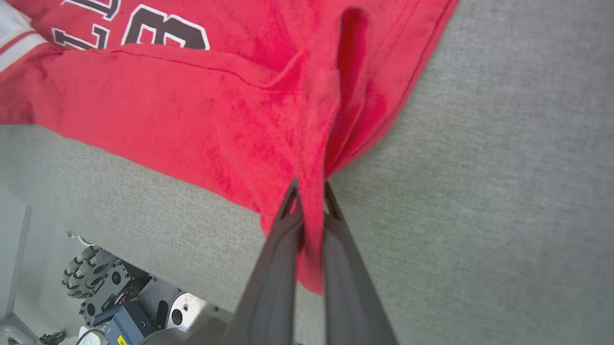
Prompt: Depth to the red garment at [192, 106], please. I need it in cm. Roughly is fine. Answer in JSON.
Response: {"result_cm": 16}

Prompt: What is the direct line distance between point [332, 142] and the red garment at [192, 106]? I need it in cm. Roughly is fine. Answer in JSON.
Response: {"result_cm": 10}

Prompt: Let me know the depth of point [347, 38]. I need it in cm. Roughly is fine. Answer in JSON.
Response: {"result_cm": 12}

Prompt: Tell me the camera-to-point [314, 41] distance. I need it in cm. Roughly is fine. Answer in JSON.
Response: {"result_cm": 12}

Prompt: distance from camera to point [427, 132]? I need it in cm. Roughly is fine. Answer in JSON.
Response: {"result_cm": 12}

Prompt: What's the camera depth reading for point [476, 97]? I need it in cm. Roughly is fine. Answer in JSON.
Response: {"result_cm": 12}

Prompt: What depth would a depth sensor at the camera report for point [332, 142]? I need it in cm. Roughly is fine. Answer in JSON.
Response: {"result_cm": 12}

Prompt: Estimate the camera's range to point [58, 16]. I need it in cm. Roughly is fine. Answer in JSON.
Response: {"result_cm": 19}

